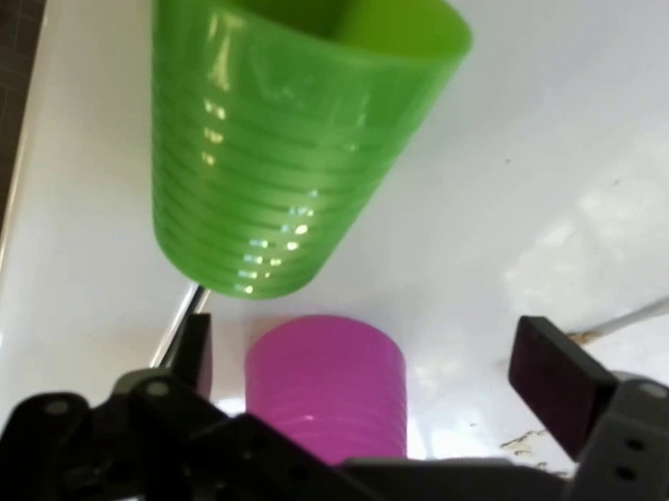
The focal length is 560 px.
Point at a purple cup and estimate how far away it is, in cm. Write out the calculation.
Location: (324, 364)
Endpoints: (245, 390), (405, 390)
Size in the image = 405 - 245 = 160 px
True size: about 6.9 cm
Distance from the camera = focal length * true size / size in the image = 560 * 6.9 / 160 = 24.1 cm
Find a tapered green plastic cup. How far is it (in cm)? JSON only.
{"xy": [300, 80], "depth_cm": 10.8}
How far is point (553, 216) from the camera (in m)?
0.211
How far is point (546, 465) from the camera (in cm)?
31.5
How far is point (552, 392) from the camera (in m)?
0.138
